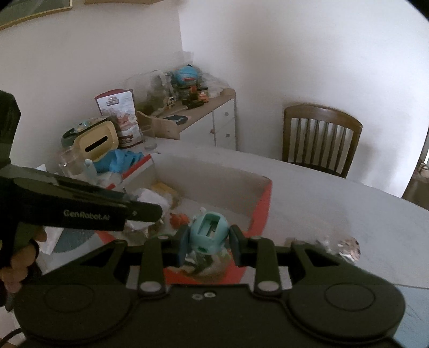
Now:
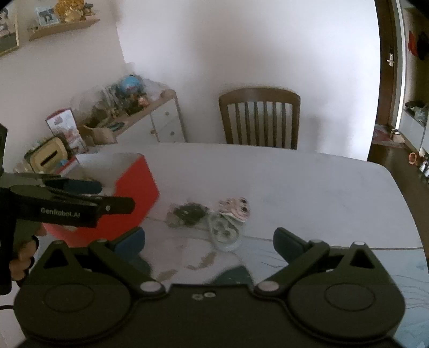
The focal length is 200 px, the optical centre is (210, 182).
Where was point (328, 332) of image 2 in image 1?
on the gripper
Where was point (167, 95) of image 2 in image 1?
[227, 94]
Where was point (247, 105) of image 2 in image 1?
[309, 122]
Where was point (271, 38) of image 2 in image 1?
[343, 60]
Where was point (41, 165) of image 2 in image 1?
[86, 150]
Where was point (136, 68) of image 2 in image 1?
[194, 58]
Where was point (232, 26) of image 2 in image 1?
[307, 38]
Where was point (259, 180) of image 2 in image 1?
[357, 218]
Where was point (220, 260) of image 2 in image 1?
hidden
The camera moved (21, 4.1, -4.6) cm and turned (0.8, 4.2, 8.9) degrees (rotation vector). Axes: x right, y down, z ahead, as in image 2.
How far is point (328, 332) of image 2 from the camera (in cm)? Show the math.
Match in image 1: it moves with the camera, so can't triangulate
Estimated depth ~ 3.2 cm
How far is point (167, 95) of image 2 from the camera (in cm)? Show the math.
Match in image 1: (227, 94)
Lens distortion: too large to triangulate
Estimated depth ~ 117.5 cm
